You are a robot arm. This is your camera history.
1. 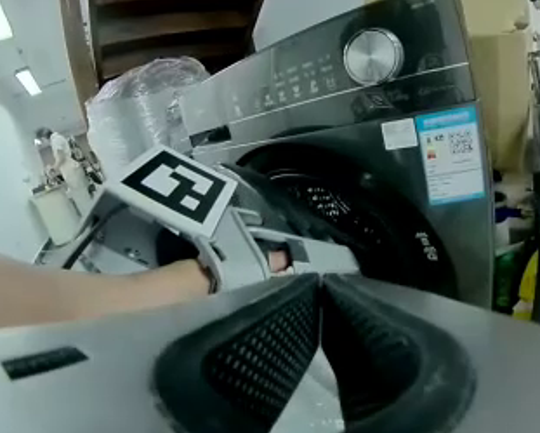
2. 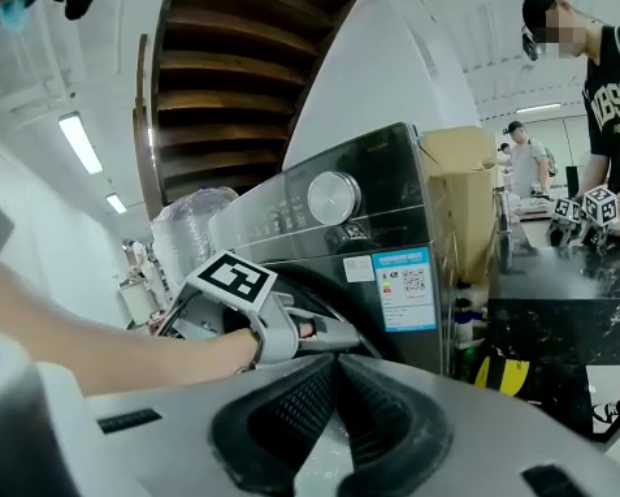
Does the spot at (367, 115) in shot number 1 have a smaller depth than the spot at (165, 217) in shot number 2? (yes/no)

yes

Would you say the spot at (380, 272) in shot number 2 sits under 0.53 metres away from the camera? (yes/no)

yes

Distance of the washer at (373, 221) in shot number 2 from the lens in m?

0.219 metres

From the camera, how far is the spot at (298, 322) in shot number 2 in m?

0.189 metres

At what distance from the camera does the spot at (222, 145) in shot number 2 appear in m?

1.594 metres

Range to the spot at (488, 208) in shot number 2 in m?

0.516 metres

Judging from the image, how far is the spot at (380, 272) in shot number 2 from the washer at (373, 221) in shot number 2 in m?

0.063 metres

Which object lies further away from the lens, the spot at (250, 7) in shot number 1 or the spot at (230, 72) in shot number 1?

the spot at (250, 7) in shot number 1

